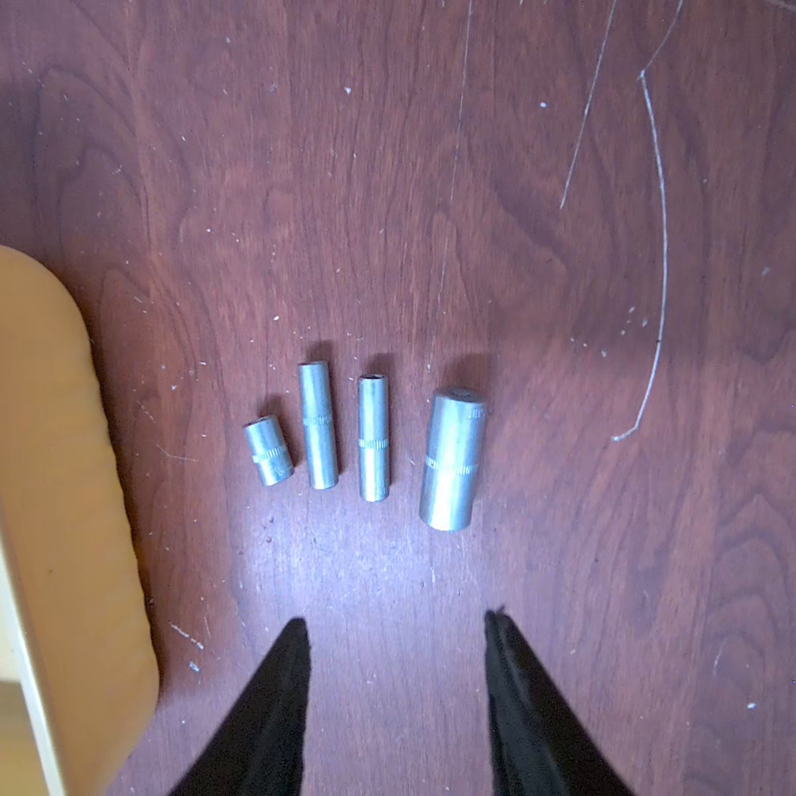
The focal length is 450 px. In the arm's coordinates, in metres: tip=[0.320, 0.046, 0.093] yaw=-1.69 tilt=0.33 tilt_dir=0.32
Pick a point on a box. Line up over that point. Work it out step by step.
Box: pixel (16, 481)
Going straight down, the gripper lands at: (436, 511)
Error right in the image ≈ -0.136 m
Error up in the image ≈ 0.013 m
Image right, in the arm's axes = (cos(yaw), sin(yaw)) = (cos(-1.69), sin(-1.69)) = (-0.119, -0.993)
Image up, in the arm's axes = (-sin(yaw), cos(yaw)) = (0.993, -0.119)
Move = error right · image right + error up · image up = -0.136 · (-0.119, -0.993) + 0.013 · (0.993, -0.119) = (0.029, 0.134) m
Target = tip + move = (0.320, 0.046) + (0.029, 0.134) = (0.349, 0.180) m
Length of the move = √(0.029² + 0.134²) = 0.137 m
Lined up to begin with (within 0.02 m)? 0.137 ≥ 0.02, so no
